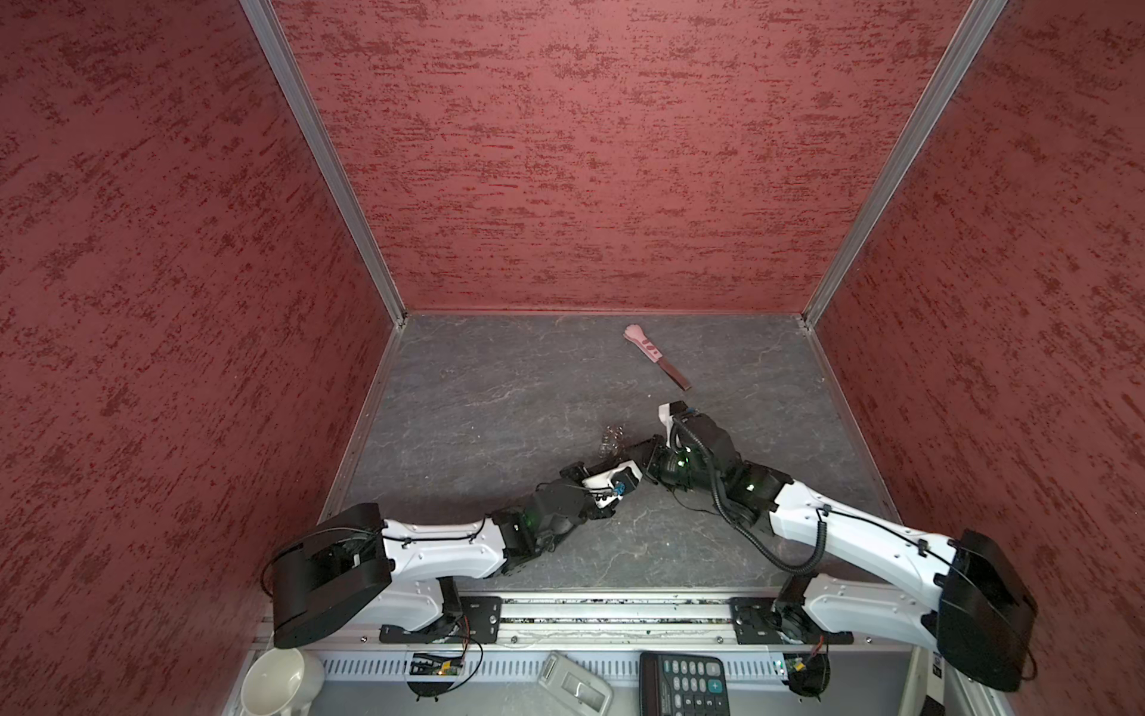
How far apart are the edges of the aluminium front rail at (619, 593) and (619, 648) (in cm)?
8.3
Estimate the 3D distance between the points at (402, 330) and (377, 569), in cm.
90.5
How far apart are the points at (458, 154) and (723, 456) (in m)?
0.797
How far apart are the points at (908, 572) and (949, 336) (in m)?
0.564
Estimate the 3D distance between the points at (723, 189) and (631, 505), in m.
0.723
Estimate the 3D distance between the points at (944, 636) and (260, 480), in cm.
98.2
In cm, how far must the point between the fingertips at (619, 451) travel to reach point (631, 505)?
17.0
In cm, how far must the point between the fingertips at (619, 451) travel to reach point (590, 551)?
21.4
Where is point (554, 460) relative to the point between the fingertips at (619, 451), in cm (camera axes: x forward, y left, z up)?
16.5, 12.9, -5.7
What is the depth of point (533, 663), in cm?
71.7
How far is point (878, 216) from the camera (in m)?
1.003
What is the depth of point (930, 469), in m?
0.845
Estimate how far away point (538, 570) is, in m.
0.808
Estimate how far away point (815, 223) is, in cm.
105.1
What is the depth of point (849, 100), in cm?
83.9
